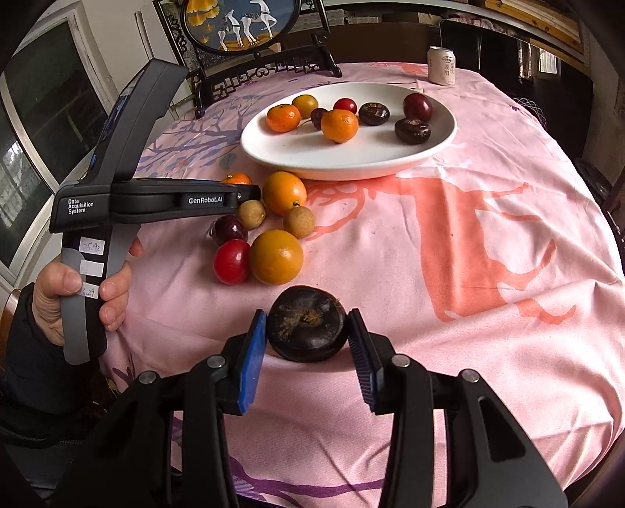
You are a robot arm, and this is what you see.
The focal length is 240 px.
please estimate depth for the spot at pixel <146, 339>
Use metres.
Roughly 0.151 m
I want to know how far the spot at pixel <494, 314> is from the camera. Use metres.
Roughly 0.105 m
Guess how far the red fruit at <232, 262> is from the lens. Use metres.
Roughly 0.158 m
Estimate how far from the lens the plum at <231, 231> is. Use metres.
Roughly 0.176 m
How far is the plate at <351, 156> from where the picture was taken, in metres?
Roughly 0.228 m
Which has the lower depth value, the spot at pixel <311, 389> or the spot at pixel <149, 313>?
The spot at pixel <311, 389>
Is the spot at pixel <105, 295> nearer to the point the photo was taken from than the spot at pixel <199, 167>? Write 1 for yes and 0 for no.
1
